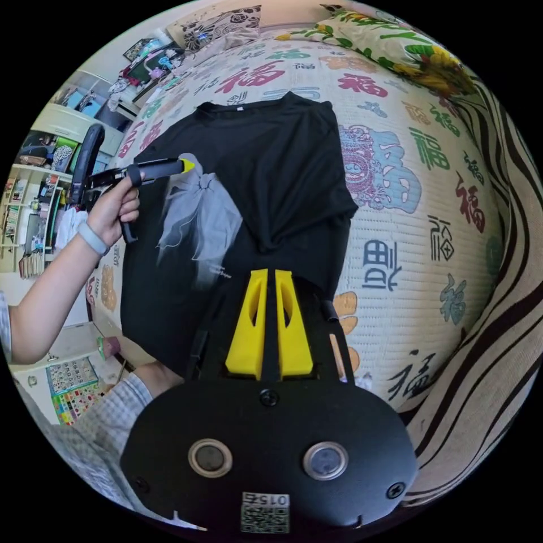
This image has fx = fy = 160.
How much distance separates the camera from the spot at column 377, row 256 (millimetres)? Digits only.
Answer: 166
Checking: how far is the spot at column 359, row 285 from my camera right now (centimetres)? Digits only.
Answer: 17.3
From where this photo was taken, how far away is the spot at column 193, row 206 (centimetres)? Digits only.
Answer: 22.9
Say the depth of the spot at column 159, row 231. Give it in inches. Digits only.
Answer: 10.0
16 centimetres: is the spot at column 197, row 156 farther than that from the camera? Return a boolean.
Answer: true
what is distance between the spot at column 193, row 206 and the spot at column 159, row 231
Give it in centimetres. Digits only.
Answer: 9.4
